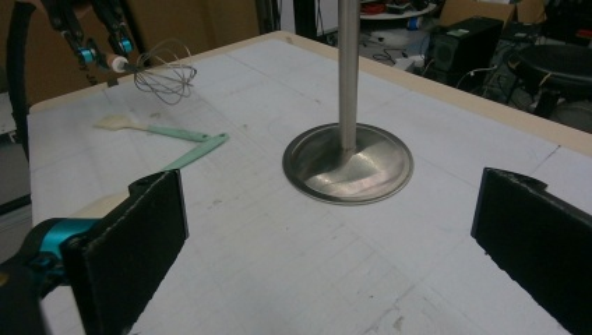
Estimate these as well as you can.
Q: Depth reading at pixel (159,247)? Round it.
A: 3 in
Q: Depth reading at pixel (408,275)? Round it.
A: 9 in
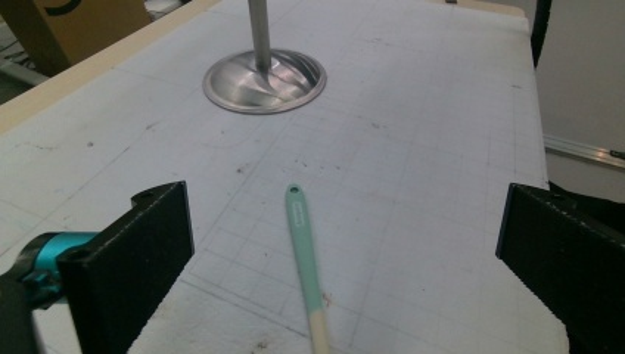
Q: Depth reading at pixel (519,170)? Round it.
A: 11 in
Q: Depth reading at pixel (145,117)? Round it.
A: 13 in
